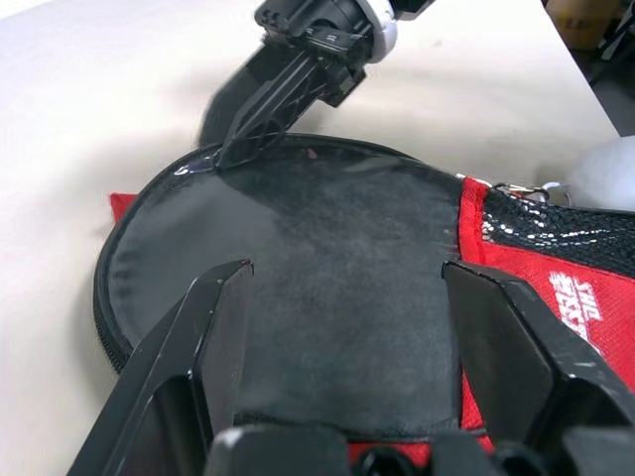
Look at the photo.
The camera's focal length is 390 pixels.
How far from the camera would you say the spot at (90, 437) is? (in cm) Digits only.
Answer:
5.5
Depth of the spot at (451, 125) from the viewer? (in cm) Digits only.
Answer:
29.2
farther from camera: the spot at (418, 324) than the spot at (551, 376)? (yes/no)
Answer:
Yes
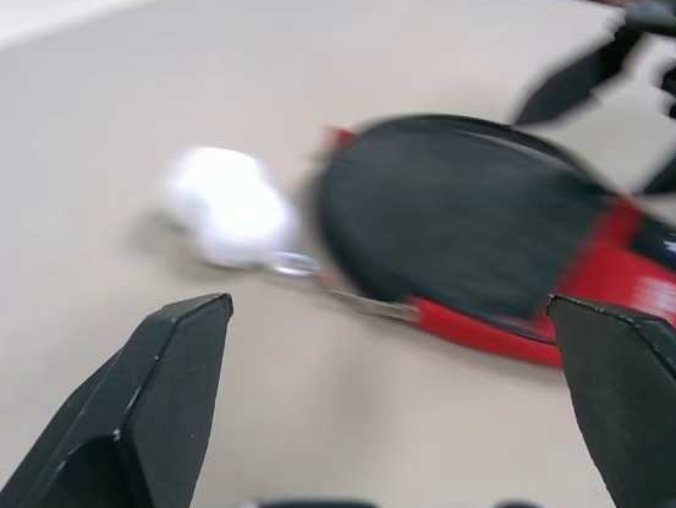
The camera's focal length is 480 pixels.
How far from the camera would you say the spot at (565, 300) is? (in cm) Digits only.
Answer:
9.9
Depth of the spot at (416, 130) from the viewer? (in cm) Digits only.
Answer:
32.7
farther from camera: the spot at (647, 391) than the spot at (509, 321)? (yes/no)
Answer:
No
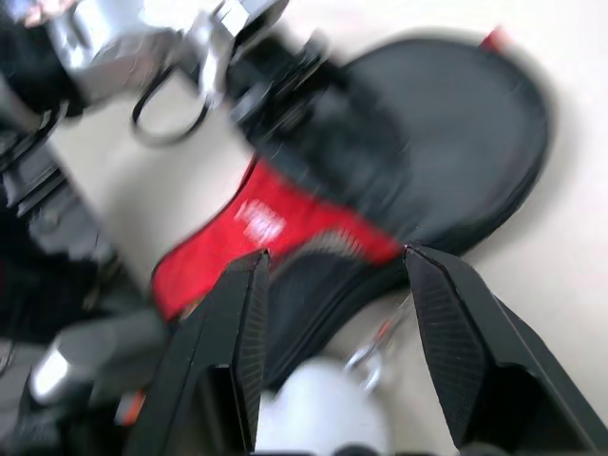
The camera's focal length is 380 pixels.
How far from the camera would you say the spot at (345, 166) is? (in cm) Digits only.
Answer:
24.8
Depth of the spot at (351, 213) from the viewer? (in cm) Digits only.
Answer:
23.2
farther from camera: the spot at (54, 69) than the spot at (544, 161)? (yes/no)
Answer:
Yes
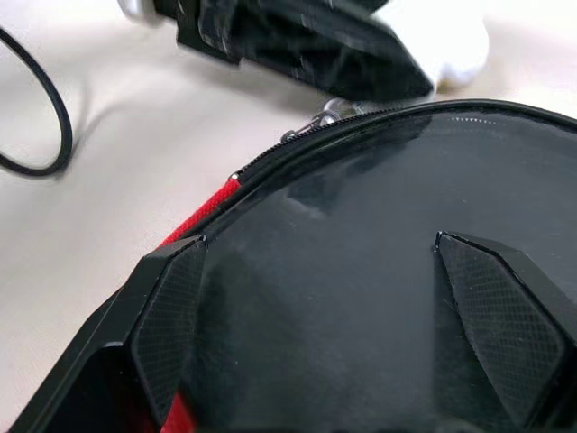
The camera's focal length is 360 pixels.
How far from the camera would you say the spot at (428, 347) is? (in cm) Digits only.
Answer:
9.1
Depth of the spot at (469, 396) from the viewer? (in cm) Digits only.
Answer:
8.4
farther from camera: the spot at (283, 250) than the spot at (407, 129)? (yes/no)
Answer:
No
